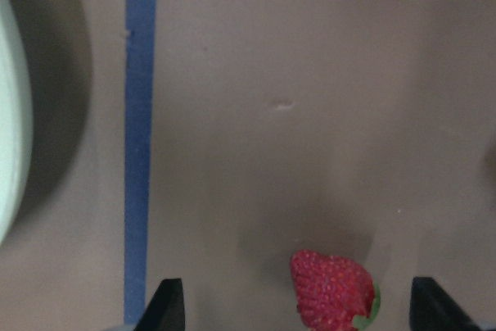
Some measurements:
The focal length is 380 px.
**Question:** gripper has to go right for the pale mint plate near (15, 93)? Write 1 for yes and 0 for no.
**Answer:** 0

